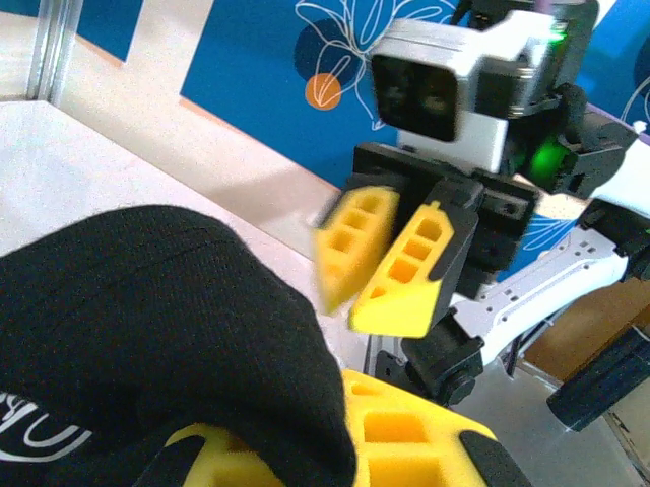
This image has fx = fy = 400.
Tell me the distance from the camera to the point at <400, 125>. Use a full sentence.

The camera sees the point at <400, 125> at a depth of 189 millimetres.

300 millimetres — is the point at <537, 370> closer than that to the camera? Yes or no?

no

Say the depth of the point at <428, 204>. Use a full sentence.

From where the picture was taken, the point at <428, 204> is about 182 millimetres away.

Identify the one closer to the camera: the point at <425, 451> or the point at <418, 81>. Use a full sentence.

Between the point at <418, 81> and the point at <425, 451>, the nearer to the camera turns out to be the point at <425, 451>.

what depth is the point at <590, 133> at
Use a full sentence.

From the viewpoint of this photo, the point at <590, 133> is 260 millimetres away.

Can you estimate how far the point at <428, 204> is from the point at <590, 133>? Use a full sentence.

Between the point at <590, 133> and the point at <428, 204>, the distance is 160 millimetres.

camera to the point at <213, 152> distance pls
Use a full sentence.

The range from the camera to the point at <213, 152> is 745 millimetres.

